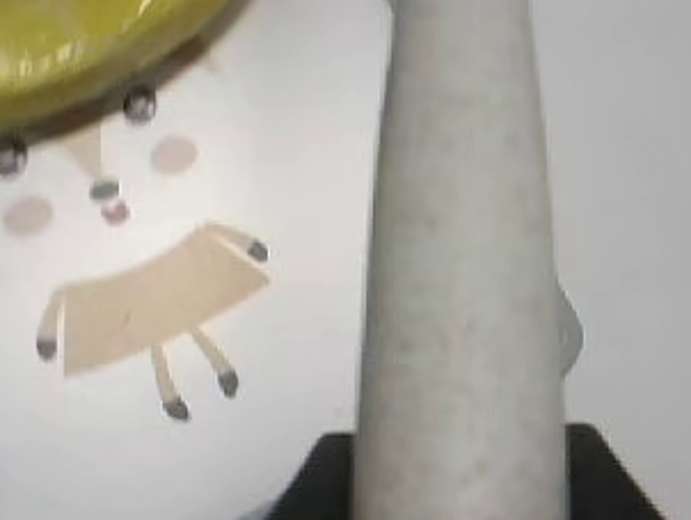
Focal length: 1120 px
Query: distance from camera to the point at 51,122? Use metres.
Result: about 0.330 metres
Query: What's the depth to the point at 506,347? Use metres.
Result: about 0.098 metres
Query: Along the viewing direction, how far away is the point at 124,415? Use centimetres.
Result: about 31.6 centimetres
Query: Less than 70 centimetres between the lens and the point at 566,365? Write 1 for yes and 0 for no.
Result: 1
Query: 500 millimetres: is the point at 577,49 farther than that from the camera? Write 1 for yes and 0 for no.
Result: 0
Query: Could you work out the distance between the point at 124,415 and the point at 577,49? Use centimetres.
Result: about 17.9 centimetres
